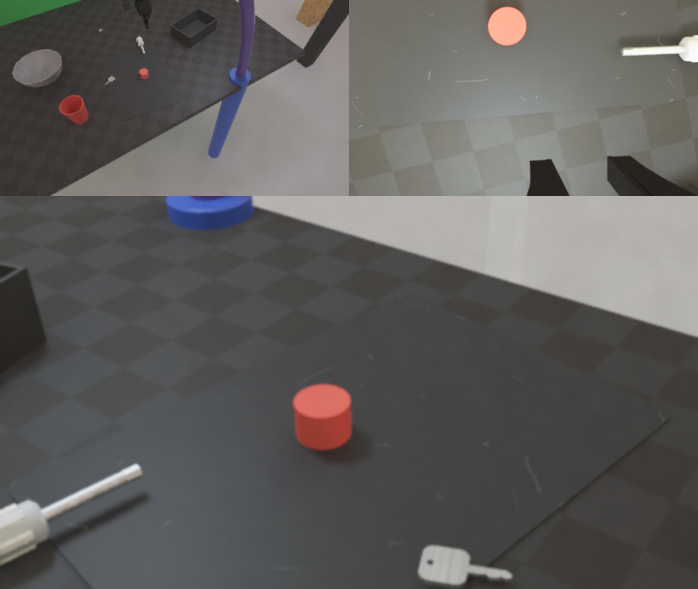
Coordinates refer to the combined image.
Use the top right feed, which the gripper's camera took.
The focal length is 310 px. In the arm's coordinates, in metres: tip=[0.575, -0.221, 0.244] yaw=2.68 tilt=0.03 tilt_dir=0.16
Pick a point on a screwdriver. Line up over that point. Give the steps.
Screwdriver: pixel (685, 49)
Going straight down, the gripper lands at: (518, 65)
Error right in the image ≈ 0.170 m
Error up in the image ≈ 0.012 m
Image right, in the arm's axes = (cos(yaw), sin(yaw)) = (cos(2.68), sin(2.68)) = (-0.895, 0.445)
Image up, in the arm's axes = (-sin(yaw), cos(yaw)) = (-0.445, -0.895)
Move = error right * image right + error up * image up = 0.170 * (-0.895, 0.445) + 0.012 * (-0.445, -0.895) = (-0.157, 0.065) m
Target = tip + move = (0.575, -0.221) + (-0.157, 0.065) = (0.418, -0.156) m
Length of the move = sqrt((-0.157)^2 + 0.065^2) = 0.170 m
Lined up before the move (within 0.02 m)? 0.170 >= 0.02, so no
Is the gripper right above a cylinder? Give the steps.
Cylinder: pixel (506, 26)
Going straight down, the gripper lands at: (518, 65)
Error right in the image ≈ -0.013 m
Error up in the image ≈ 0.044 m
Image right, in the arm's axes = (cos(yaw), sin(yaw)) = (cos(2.68), sin(2.68)) = (-0.895, 0.445)
Image up, in the arm's axes = (-sin(yaw), cos(yaw)) = (-0.445, -0.895)
Move = error right * image right + error up * image up = -0.013 * (-0.895, 0.445) + 0.044 * (-0.445, -0.895) = (-0.008, -0.045) m
Target = tip + move = (0.575, -0.221) + (-0.008, -0.045) = (0.567, -0.266) m
Length of the move = sqrt((-0.008)^2 + (-0.045)^2) = 0.046 m
Lined up (within 0.02 m)? 0.046 >= 0.02, so no
